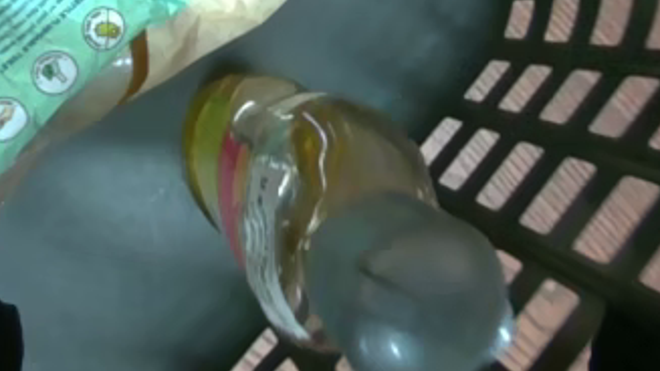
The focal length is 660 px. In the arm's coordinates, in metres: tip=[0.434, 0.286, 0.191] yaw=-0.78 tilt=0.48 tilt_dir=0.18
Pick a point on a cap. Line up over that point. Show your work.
Cap: at (404, 281)
Spot straight below the gripper: (223, 233)
Gap right in the image ≈ 0.019 m
Gap up in the image ≈ 0.005 m (measured parallel to the ground, though from here the point appears below the landing spot)
Image right, in the arm's axes = (cos(yaw), sin(yaw)) = (cos(-0.78), sin(-0.78)) = (0.711, -0.703)
Image up, in the arm's axes = (-sin(yaw), cos(yaw)) = (0.703, 0.711)
Move = gap right × image right + gap up × image up = 0.019 × (0.711, -0.703) + 0.005 × (0.703, 0.711) = (0.017, -0.010) m
New position = tip + move = (0.434, 0.286) + (0.017, -0.010) = (0.451, 0.276) m
Length of the move = √(0.017² + (-0.010)²) = 0.01972 m
Lined up already (within 0.02 m)? 0.01972 < 0.02, so yes
